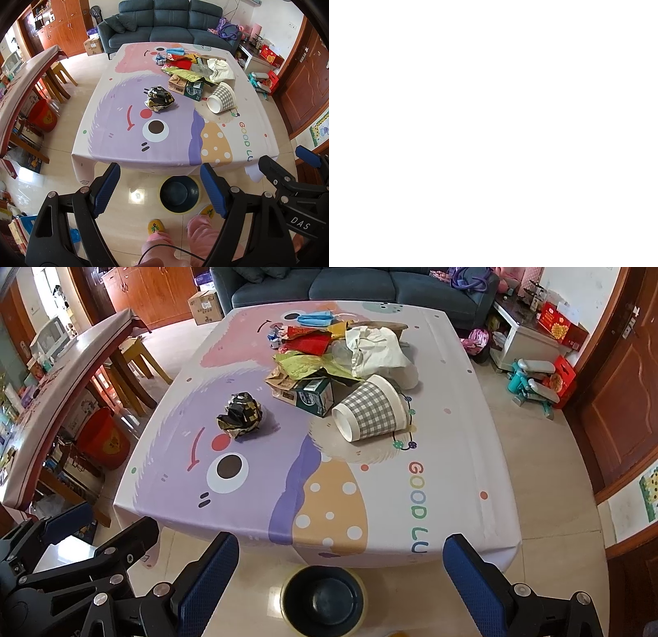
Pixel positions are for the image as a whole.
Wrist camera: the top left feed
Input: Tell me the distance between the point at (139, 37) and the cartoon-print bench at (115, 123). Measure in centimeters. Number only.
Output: 176.0
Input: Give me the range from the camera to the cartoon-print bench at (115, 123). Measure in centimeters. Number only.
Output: 35.7
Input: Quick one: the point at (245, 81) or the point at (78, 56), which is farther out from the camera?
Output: point at (78, 56)
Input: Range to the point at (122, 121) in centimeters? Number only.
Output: 36.0
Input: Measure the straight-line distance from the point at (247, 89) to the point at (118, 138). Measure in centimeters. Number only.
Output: 55.4
